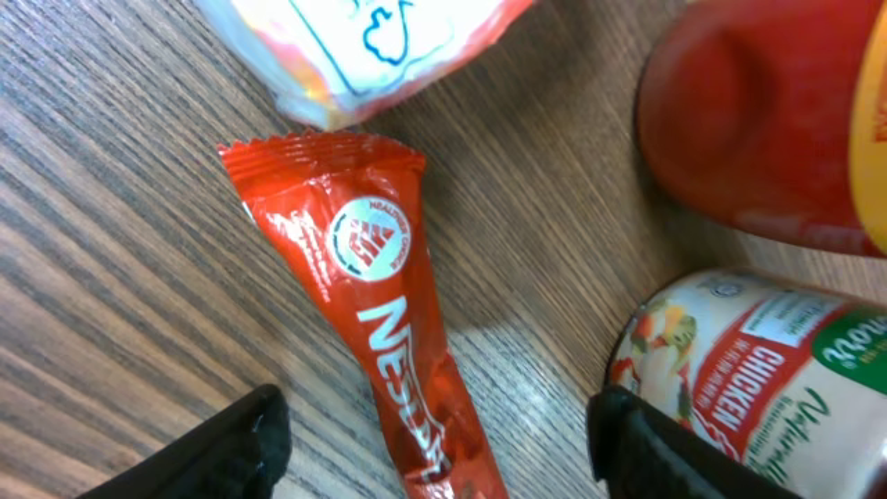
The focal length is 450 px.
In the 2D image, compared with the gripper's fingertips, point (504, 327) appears higher.
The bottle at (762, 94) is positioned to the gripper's right.
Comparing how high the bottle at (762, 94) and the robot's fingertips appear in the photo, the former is higher.
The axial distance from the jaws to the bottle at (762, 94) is 10 millimetres.
